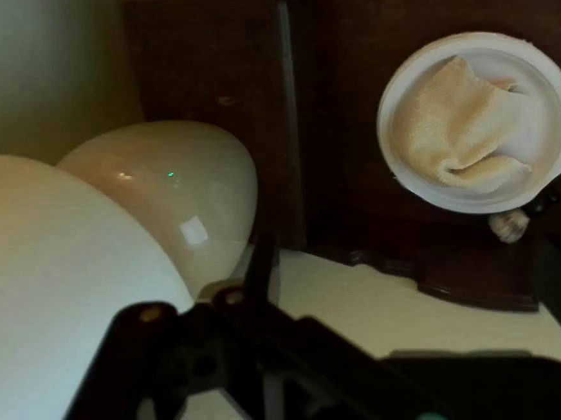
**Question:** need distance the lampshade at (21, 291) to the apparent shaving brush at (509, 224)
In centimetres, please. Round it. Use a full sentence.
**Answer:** The lampshade at (21, 291) and the apparent shaving brush at (509, 224) sit about 61 centimetres from each other.

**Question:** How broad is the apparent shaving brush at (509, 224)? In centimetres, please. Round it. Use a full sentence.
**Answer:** From the image, the width of the apparent shaving brush at (509, 224) is estimated at 5 centimetres.

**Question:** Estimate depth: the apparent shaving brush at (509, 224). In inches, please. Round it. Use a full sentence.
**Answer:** The apparent shaving brush at (509, 224) is at a depth of 27 inches.

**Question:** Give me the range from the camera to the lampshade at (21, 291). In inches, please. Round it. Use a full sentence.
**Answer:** Measured from the camera, the lampshade at (21, 291) is 11 inches away.

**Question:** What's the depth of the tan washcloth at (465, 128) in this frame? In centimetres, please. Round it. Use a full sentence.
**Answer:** The camera sees the tan washcloth at (465, 128) at a depth of 62 centimetres.

